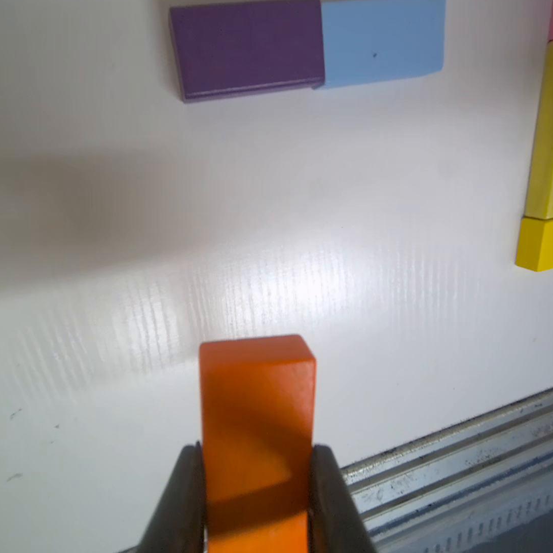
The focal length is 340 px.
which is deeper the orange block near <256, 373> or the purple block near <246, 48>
the purple block
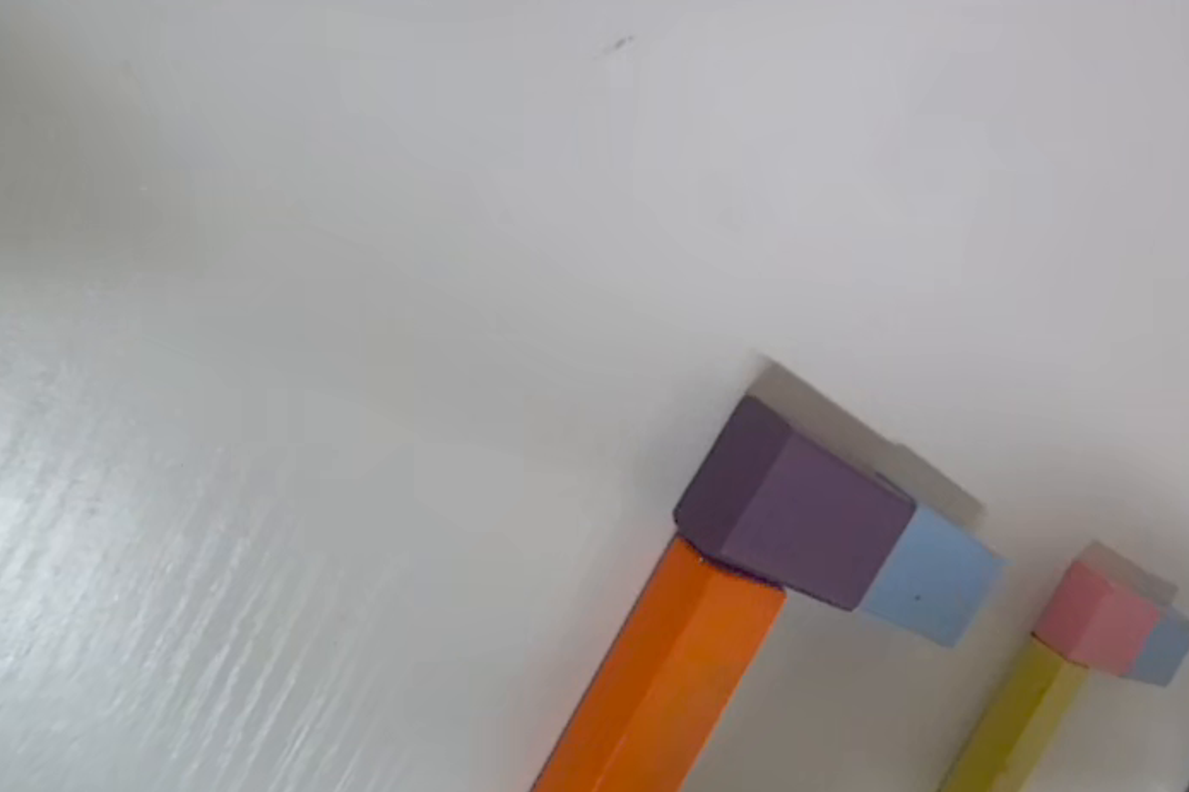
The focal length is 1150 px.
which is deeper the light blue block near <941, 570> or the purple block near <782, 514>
the light blue block
